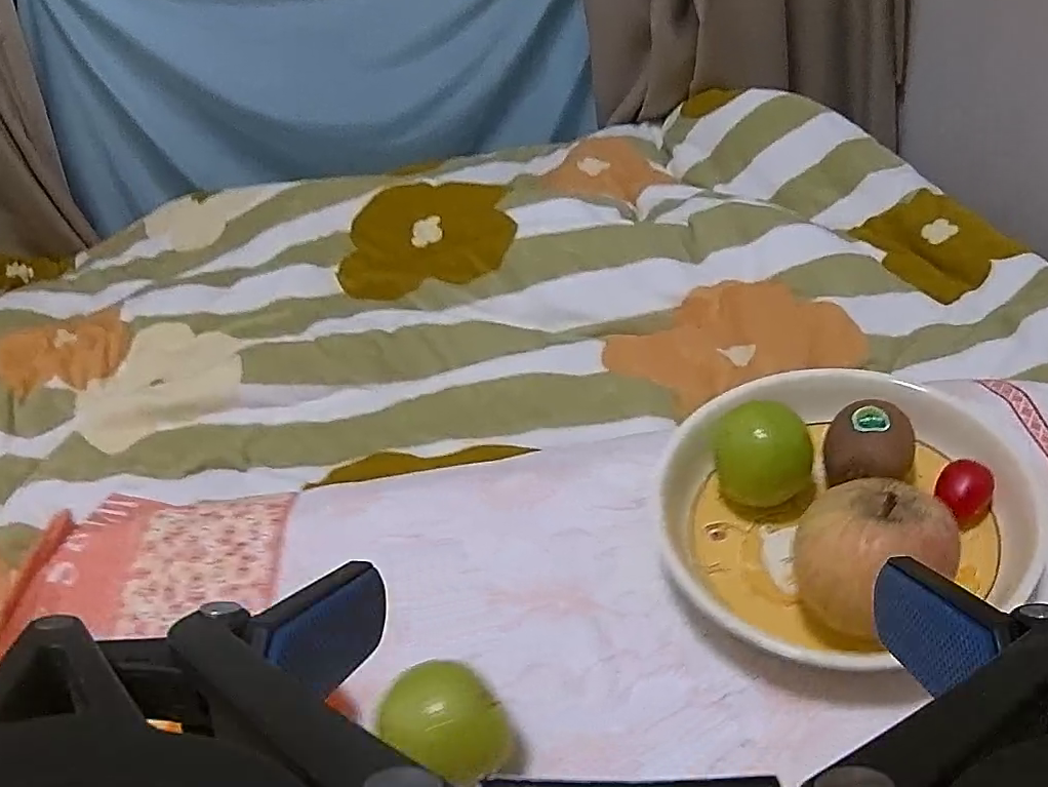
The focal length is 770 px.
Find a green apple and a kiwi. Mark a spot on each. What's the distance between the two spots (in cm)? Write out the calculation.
Green apple: pixel (763, 451), depth ~ 37.2 cm
Kiwi: pixel (868, 443), depth ~ 37.3 cm
Difference in the image plane ~ 5.5 cm
Depth difference = 37.3 - 37.2 = 0.1 cm
Total distance = sqrt(difference in the image plane**2 + depth difference**2) = sqrt(5.5**2 + 0.1**2) = 5.5 cm
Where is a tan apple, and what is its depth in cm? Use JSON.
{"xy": [871, 538], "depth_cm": 29.0}
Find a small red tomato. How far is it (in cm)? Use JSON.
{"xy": [965, 487], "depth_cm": 36.3}
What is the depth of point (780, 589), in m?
0.35
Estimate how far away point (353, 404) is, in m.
0.80
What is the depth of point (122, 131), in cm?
127.3
